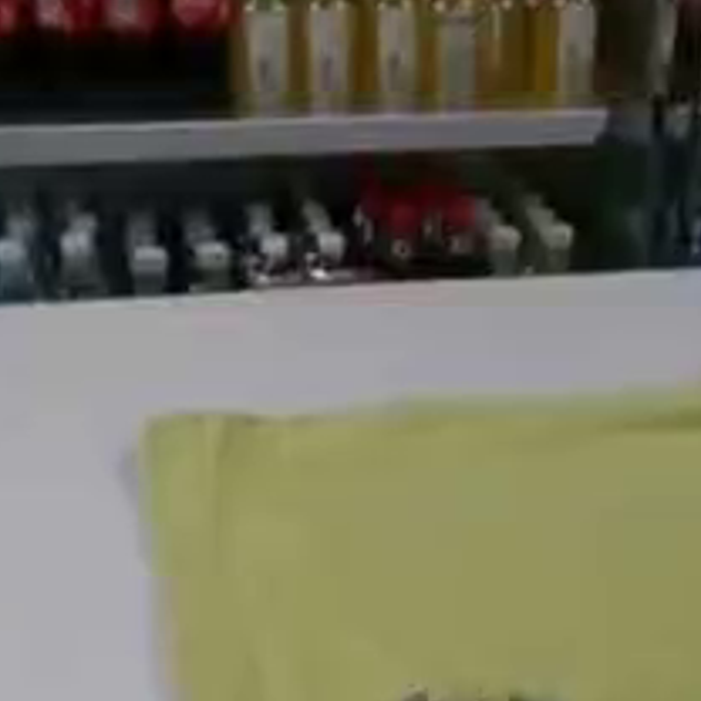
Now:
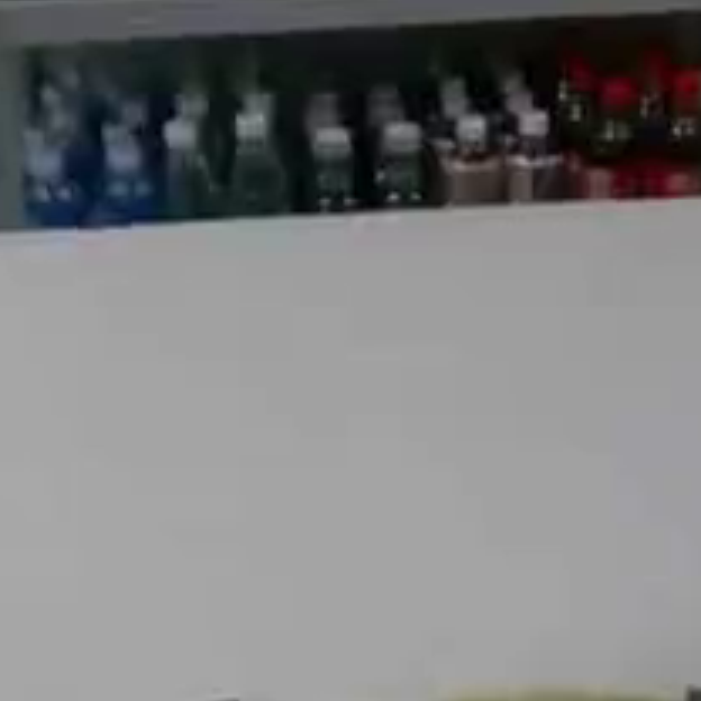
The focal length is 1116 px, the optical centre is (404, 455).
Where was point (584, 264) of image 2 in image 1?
[322, 331]
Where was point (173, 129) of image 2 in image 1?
[3, 246]
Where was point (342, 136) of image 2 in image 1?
[158, 253]
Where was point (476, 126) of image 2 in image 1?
[279, 244]
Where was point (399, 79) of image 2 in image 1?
[210, 203]
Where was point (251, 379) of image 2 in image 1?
[62, 411]
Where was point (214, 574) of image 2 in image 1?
[31, 530]
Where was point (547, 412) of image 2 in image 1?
[281, 426]
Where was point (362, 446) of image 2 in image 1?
[143, 451]
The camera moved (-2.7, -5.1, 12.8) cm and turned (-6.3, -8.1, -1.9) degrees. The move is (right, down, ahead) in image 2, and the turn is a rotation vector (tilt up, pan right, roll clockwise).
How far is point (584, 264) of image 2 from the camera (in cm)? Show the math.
Match in image 1: (322, 331)
Lens distortion: small
Without the rotation = (322, 331) rotated by (6.3, 8.1, 1.9) degrees = (486, 204)
Shift in x = 486 − 584 = -98 px
Pixels from centre = 486 − 404 = 82 px
Depth = (focal length × move right − pixels from centre × move ahead) ÷ shift = (1116 × (-2.7) − 82 × 12.8) ÷ (-98) = (-3013.2 − 1049.6) ÷ (-98) = -4062.8 ÷ (-98) = 41.5 cm
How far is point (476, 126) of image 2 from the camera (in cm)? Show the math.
Match in image 1: (279, 244)
Lens distortion: small
Without the rotation = (279, 244) rotated by (6.3, 8.1, 1.9) degrees = (445, 114)
Shift in x = 445 − 476 = -31 px
Pixels from centre = 445 − 404 = 41 px
Depth = (focal length × move right − pixels from centre × move ahead) ÷ shift = (1116 × (-2.7) − 41 × 12.8) ÷ (-31) = (-3013.2 − 524.8) ÷ (-31) = -3538 ÷ (-31) = 114.1 cm
